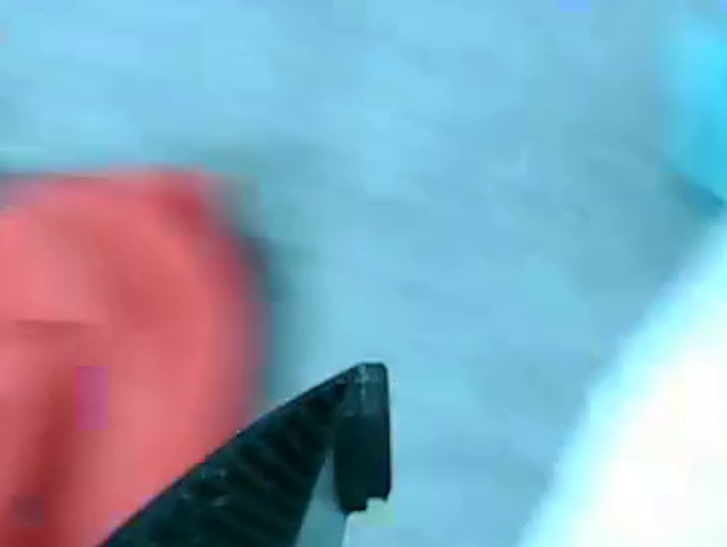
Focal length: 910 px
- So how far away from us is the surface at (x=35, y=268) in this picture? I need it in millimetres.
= 254
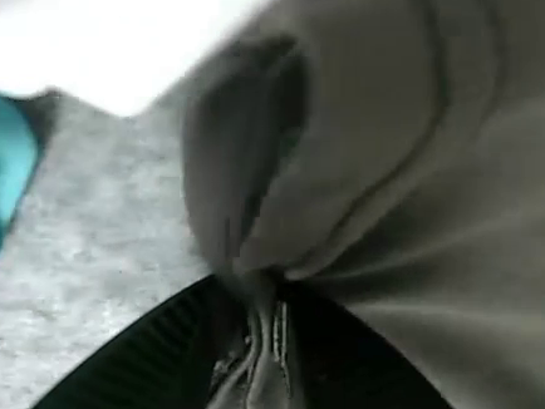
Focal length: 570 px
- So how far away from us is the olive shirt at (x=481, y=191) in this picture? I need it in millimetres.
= 88
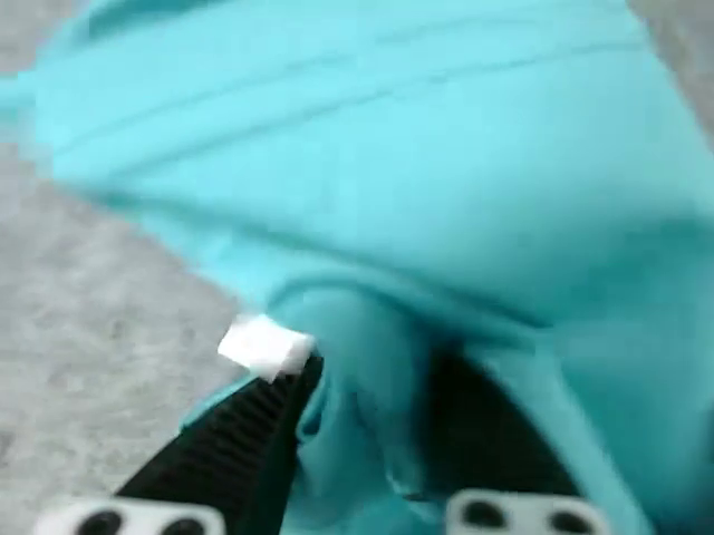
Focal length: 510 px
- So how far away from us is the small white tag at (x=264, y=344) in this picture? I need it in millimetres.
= 105
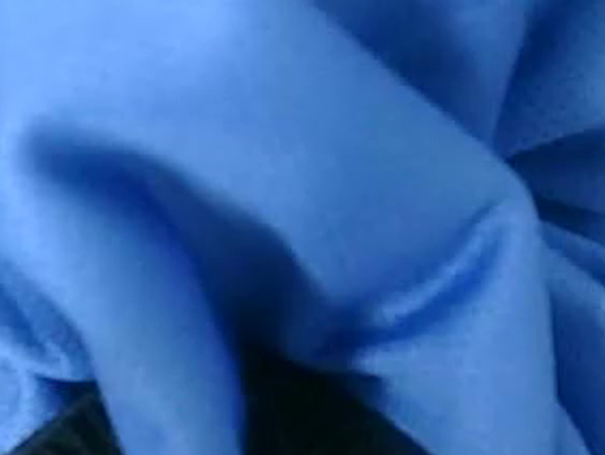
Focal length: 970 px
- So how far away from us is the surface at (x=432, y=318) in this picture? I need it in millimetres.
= 96
